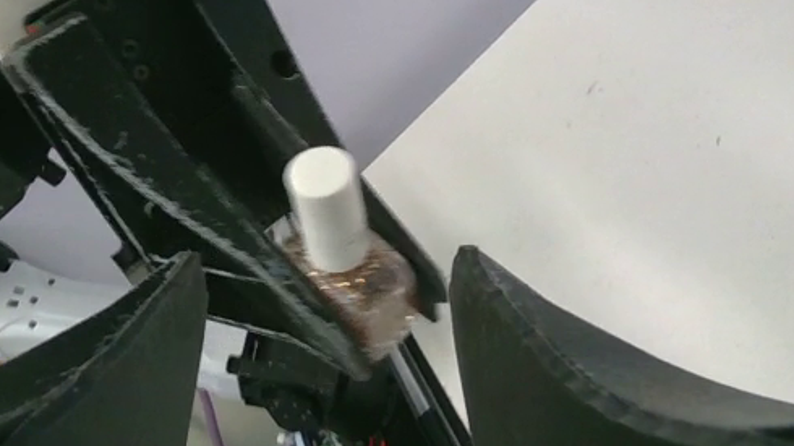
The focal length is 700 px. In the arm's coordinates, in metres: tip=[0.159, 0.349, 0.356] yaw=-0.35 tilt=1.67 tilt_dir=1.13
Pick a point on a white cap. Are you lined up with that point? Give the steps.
White cap: at (321, 179)
Spot straight below the gripper: below the image
Error right in the image ≈ 0.004 m
Error up in the image ≈ 0.018 m
Image right, in the arm's axes = (cos(yaw), sin(yaw)) = (cos(-0.35), sin(-0.35)) = (0.939, -0.343)
Image up, in the arm's axes = (-sin(yaw), cos(yaw)) = (0.343, 0.939)
Move = error right × image right + error up × image up = 0.004 × (0.939, -0.343) + 0.018 × (0.343, 0.939) = (0.010, 0.016) m
Goal = tip + move = (0.159, 0.349) + (0.010, 0.016) = (0.169, 0.365) m
Distance to move = √(0.010² + 0.016²) = 0.019 m
Lined up (within 0.02 m)? 0.019 < 0.02, so yes
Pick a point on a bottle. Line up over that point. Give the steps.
Bottle: at (355, 268)
Spot straight below the gripper: below the image
Error right in the image ≈ -0.011 m
Error up in the image ≈ 0.017 m
Image right, in the arm's axes = (cos(yaw), sin(yaw)) = (cos(-0.35), sin(-0.35)) = (0.939, -0.343)
Image up, in the arm's axes = (-sin(yaw), cos(yaw)) = (0.343, 0.939)
Move = error right × image right + error up × image up = -0.011 × (0.939, -0.343) + 0.017 × (0.343, 0.939) = (-0.004, 0.020) m
Goal = tip + move = (0.159, 0.349) + (-0.004, 0.020) = (0.155, 0.369) m
Distance to move = √((-0.004)² + 0.020²) = 0.02040 m
Lined up before the move (within 0.02 m)? 0.02040 ≥ 0.02, so no
